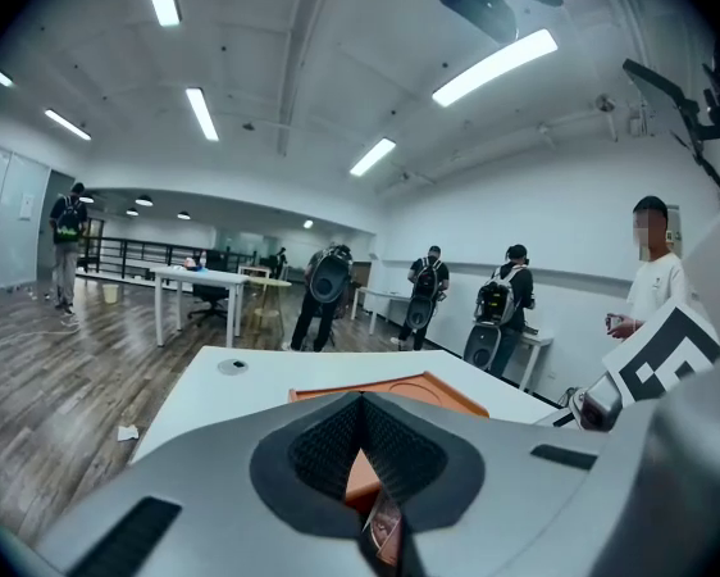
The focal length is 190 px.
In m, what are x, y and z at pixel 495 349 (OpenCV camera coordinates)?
(1.167, 0.516, 1.425)

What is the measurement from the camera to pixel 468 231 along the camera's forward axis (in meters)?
2.758

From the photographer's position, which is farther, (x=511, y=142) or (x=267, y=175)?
(x=267, y=175)

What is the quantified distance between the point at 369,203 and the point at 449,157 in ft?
7.448

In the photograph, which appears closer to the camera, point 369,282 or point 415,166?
point 415,166

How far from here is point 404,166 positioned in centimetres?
339.6

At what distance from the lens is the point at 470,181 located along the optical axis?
273.3 cm

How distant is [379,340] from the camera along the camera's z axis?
300.2cm

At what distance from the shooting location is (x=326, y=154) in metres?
3.579

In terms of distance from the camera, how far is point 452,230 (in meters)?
3.019

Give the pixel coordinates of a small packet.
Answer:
(384,525)

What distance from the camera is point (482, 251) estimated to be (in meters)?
2.525

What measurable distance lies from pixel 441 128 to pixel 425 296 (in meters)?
2.507

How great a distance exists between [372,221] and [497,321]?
3972 millimetres

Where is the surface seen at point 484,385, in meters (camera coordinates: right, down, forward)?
(0.353, 0.270, 0.454)

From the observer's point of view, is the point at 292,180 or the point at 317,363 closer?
the point at 317,363

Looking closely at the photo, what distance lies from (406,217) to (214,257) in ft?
12.354

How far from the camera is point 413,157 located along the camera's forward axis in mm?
3074
